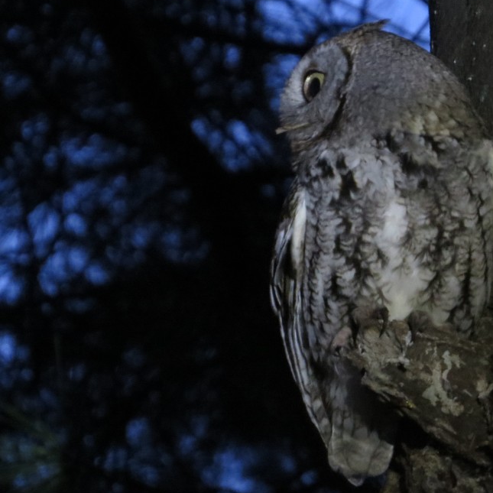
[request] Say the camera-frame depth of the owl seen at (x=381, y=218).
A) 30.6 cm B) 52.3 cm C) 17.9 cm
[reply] B
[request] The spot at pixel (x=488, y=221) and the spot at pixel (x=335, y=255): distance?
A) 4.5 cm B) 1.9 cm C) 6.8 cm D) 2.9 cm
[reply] C
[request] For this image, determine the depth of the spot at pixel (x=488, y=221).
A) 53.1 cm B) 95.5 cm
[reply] A
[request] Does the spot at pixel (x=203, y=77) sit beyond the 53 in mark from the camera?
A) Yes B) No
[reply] B
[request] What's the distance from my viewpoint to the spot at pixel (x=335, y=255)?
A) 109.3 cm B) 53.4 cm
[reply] B
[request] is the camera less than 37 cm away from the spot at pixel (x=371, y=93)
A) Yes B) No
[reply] B
